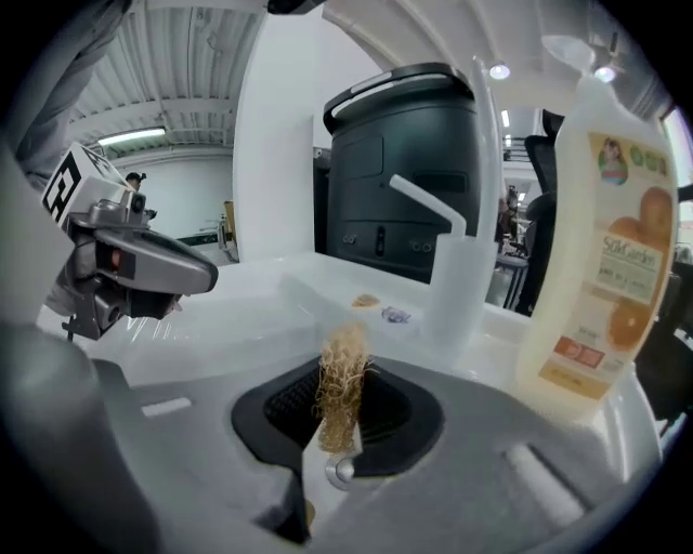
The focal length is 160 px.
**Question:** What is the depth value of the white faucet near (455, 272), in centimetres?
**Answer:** 12.6cm.

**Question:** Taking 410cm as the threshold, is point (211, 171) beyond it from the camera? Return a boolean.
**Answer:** False

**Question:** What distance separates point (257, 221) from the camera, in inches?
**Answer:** 16.6in.

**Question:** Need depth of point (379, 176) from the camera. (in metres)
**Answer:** 0.409m.

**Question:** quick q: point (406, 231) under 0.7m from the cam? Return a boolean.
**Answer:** True

